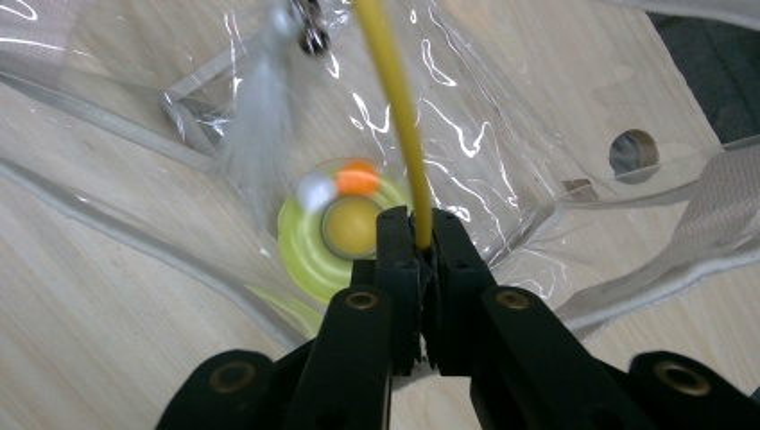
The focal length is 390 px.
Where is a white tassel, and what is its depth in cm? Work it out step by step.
Position in the image: (251, 156)
Opposite edges: (236, 113), (291, 119)
Size in the image = sqrt((291 - 236)^2 + (119 - 113)^2) = 55 px
Actual size ≈ 3.7 cm
Depth = focal length * actual size / size in the image = 390 * 3.7 / 55 = 26.2 cm
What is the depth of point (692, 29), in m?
1.070
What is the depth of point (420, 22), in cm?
29.4
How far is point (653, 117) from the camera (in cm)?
33.5
